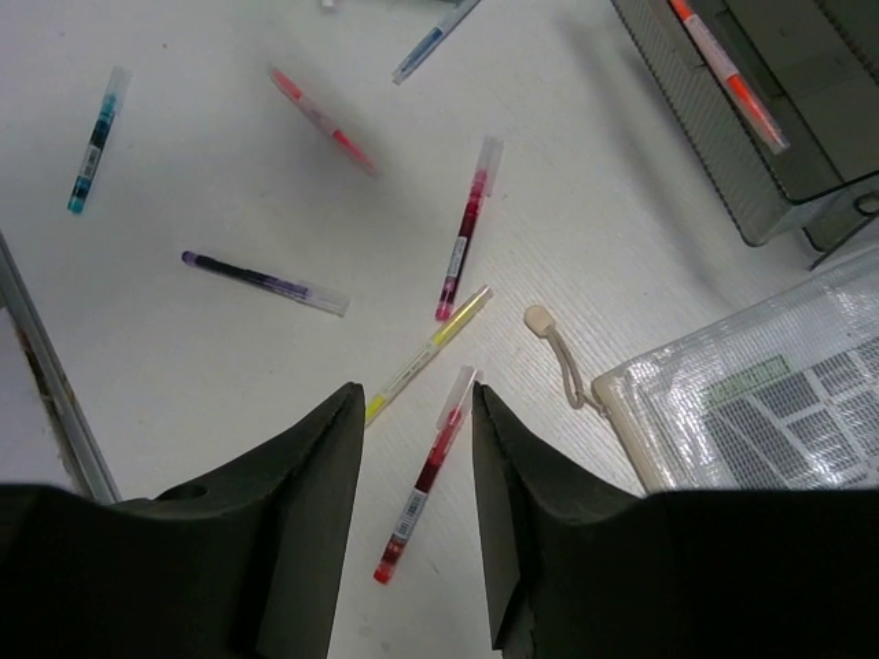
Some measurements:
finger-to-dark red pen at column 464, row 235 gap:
24.3 cm
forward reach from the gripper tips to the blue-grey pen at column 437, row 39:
37.6 cm
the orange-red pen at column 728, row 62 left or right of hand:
Right
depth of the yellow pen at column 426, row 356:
35.5 cm
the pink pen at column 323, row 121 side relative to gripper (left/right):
Left
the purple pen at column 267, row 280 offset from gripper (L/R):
Left by 12.1 cm
